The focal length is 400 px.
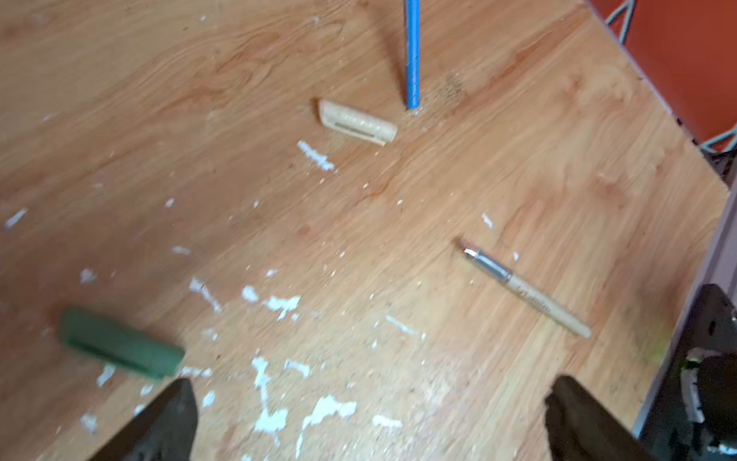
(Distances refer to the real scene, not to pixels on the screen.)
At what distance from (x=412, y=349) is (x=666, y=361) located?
9.37 inches

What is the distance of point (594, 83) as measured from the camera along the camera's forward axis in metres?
0.397

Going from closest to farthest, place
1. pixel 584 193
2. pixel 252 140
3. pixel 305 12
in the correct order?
pixel 252 140, pixel 305 12, pixel 584 193

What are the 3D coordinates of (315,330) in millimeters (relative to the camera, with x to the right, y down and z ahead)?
(-31, 53, 248)

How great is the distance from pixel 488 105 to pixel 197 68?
23.1 cm

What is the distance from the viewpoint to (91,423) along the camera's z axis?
20.2 cm

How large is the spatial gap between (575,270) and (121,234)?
324 mm

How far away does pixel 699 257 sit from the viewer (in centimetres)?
39.9

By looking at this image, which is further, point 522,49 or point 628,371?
point 522,49

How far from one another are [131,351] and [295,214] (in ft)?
0.349

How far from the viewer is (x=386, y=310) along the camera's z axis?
0.267m

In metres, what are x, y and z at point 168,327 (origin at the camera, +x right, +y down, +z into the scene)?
(-0.104, 0.046, 0.219)

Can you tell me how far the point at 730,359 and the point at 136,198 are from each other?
0.443 m

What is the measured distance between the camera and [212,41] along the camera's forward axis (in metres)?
0.254

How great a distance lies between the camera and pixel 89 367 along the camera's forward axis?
205 mm

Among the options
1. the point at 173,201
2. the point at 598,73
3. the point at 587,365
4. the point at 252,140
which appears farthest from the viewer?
the point at 598,73

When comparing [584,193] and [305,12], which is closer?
[305,12]

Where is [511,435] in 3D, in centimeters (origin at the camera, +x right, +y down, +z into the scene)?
(9.4, 12.3, 28.3)

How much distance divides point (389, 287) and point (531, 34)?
0.927ft

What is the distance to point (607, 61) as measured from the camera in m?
0.412

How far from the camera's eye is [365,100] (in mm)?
290

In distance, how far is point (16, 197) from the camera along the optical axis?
20.3cm

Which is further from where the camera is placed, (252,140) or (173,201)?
(252,140)
